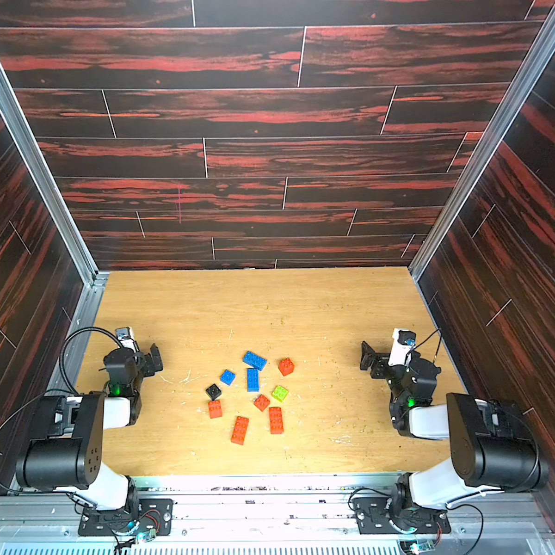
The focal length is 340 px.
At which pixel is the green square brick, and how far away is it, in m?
(279, 392), 0.926 m
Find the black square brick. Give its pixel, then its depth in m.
(213, 391), 0.924 m
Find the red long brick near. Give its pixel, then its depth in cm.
(237, 436), 85.3 cm
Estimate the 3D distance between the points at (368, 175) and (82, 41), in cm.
76.2
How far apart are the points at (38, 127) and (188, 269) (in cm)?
59.9
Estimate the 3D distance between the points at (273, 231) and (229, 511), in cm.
80.1
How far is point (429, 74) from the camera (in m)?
0.762
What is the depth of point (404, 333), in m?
0.793
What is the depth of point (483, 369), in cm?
92.0
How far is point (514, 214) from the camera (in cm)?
80.7
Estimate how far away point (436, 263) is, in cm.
115.7
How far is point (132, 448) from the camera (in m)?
0.851
